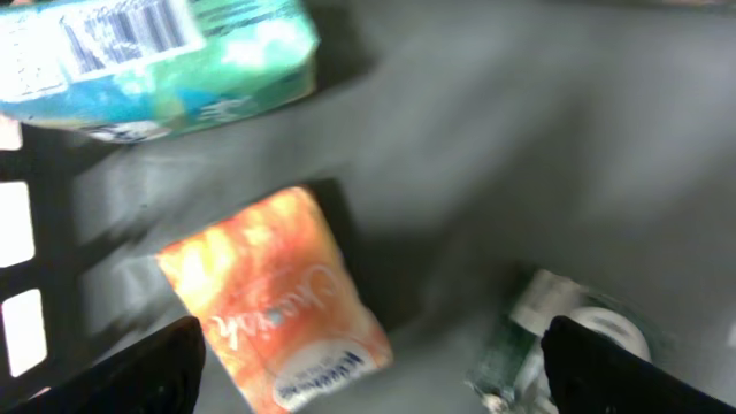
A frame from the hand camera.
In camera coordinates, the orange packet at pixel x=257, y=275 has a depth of 0.122 meters.
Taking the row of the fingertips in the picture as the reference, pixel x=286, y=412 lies below it.
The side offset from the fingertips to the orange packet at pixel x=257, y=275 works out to 0.036 meters left.
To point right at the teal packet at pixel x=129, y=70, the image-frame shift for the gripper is up.
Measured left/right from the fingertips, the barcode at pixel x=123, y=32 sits 0.058 meters left.
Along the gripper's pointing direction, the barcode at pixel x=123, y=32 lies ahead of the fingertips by 0.026 meters.
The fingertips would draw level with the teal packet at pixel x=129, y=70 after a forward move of 0.024 meters.
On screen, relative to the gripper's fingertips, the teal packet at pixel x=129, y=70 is higher.
